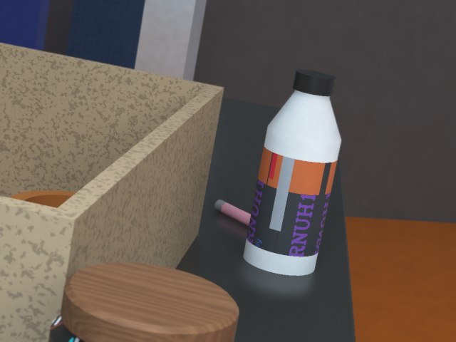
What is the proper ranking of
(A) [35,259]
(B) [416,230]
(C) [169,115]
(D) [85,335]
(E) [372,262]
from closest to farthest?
(D) [85,335], (A) [35,259], (C) [169,115], (E) [372,262], (B) [416,230]

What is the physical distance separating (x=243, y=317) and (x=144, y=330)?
1.031 feet

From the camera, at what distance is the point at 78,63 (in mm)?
822

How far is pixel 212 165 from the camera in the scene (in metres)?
1.081

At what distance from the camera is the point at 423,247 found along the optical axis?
3354mm

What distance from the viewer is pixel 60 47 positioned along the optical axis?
9.956ft

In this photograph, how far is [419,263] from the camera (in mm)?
3181

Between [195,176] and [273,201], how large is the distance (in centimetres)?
6.2

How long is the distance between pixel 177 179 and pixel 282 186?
116mm

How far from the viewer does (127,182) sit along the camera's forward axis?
1.721ft

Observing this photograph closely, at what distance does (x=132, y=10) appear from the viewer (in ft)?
9.334

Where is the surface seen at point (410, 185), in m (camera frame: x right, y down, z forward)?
(0.617, 0.050, 3.609)

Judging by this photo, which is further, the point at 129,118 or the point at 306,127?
the point at 129,118

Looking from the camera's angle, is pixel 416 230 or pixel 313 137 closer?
pixel 313 137

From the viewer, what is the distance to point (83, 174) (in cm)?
84.1

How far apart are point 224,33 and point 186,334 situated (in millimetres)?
2859

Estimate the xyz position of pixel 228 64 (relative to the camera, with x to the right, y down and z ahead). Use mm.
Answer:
(1, -324, 3239)
